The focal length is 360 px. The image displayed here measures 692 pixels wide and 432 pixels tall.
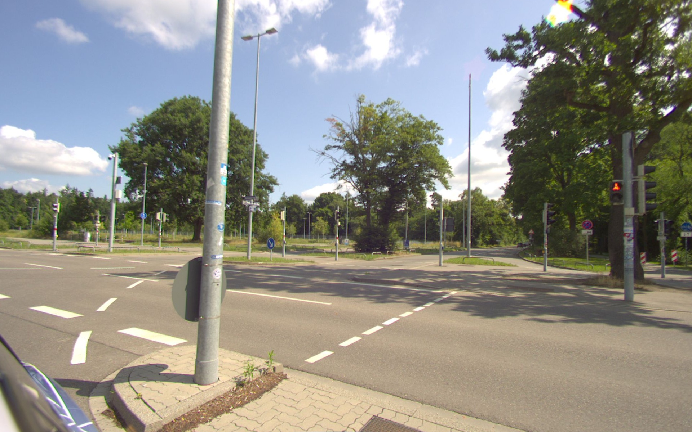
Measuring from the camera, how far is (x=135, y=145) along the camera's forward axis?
47296 millimetres

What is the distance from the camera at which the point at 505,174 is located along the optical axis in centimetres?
4997

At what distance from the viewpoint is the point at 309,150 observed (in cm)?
3415

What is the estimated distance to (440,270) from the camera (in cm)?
1724

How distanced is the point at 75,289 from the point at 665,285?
17.5 meters

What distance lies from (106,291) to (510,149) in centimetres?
4802

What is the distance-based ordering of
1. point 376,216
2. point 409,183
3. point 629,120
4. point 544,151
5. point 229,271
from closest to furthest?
point 629,120 < point 229,271 < point 409,183 < point 376,216 < point 544,151

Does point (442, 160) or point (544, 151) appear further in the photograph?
point (544, 151)

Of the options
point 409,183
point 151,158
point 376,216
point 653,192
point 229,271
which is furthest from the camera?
point 151,158

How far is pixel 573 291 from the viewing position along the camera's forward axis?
34.4 feet

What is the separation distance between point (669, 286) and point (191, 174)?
52092 mm

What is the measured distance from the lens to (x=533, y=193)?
40646 millimetres

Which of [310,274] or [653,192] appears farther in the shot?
[310,274]

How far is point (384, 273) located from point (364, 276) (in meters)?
2.14

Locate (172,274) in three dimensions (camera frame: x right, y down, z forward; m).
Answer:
(-6.08, 2.09, 13.04)

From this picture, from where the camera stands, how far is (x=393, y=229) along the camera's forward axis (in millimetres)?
31212

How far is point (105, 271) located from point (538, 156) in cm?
4821

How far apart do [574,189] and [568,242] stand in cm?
554

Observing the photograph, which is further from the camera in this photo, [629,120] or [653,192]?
[629,120]

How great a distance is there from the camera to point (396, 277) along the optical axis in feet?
42.5

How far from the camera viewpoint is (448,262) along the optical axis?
2286 cm

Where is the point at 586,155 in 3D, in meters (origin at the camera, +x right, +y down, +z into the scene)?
(28.50, -6.69, 41.67)

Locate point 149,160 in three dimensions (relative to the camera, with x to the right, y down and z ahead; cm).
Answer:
(-2290, -636, 4297)
